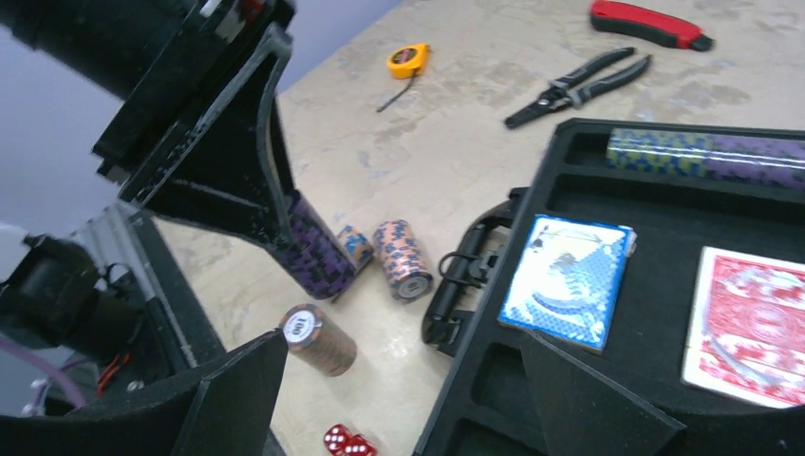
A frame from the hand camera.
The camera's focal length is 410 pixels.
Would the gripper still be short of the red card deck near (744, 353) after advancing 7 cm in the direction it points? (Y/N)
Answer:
N.
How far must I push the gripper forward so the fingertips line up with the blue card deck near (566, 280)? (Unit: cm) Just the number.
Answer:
9.4
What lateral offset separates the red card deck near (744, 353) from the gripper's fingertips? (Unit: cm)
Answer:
right 18.2
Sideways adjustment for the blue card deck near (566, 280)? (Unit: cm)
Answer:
right 10.6
